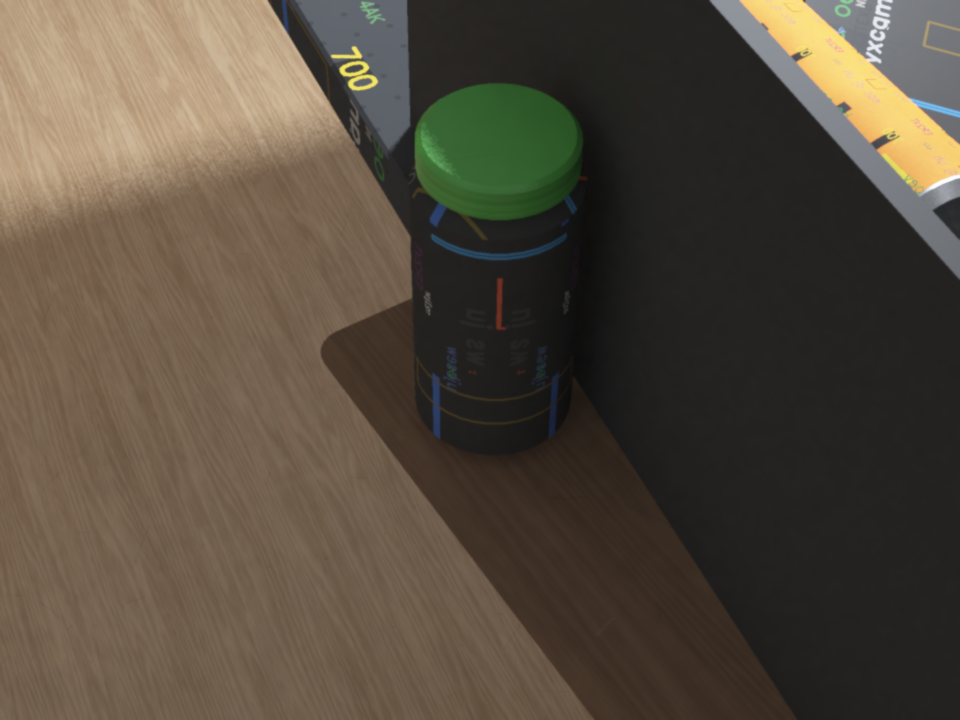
Q: Could you work out the distance between the jar at <496, 265> and the surface at <13, 205>? Round it. Tell me briefly.
A: Roughly 158 cm.
Q: Say the depth of the jar at <496, 265>. Round it. Tell me briefly.
A: 56 cm, roughly.
Q: Could you estimate how far the surface at <111, 276> is from the camera? Round it. Tell me briefly.
A: I'd say 196 cm.
Q: Now determine: the surface at <401, 288> or the surface at <796, 51>, which is farther from the camera? Tell me briefly.
A: The surface at <401, 288> is further away.
